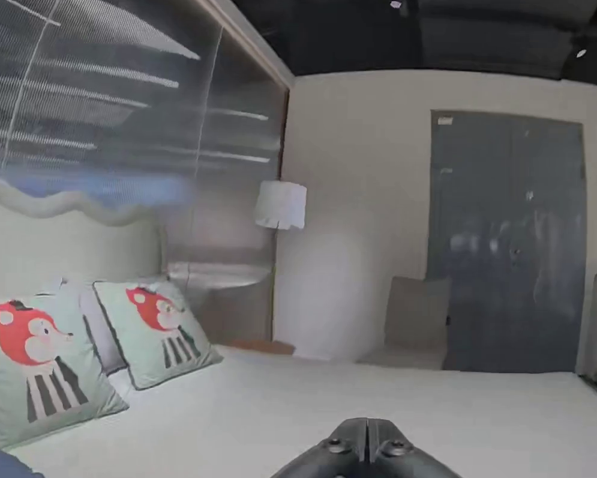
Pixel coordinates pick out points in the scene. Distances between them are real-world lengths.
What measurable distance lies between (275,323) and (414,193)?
169.6 centimetres

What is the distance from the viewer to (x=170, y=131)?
1.877 metres

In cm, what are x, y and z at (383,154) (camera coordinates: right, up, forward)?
(72.8, 75.6, 290.2)

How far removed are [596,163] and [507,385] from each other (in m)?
2.574

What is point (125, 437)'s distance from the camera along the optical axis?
66.1 centimetres

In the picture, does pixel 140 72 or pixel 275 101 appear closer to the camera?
pixel 140 72

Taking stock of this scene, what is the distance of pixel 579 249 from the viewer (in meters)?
2.215

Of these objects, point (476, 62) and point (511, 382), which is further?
point (476, 62)

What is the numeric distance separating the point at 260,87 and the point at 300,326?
212.5 centimetres

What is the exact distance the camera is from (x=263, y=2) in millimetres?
3349

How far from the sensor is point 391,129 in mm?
2898

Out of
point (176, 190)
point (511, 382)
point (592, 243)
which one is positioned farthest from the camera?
point (592, 243)

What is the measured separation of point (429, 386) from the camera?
40.26 inches

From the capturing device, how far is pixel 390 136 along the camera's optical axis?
2.893 meters

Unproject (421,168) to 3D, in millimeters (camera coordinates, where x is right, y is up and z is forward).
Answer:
(1036, 627, 2776)

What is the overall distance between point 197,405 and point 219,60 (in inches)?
87.44

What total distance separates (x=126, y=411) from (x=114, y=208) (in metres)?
0.972

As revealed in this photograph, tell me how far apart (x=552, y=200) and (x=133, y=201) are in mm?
3062

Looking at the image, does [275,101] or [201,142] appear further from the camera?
[275,101]

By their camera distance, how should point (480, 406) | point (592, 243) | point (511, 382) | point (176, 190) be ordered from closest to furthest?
1. point (480, 406)
2. point (511, 382)
3. point (176, 190)
4. point (592, 243)

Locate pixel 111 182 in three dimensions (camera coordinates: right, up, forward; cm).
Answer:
(-90.0, 27.8, 149.9)

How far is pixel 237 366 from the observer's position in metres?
1.273

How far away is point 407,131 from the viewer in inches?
111.96
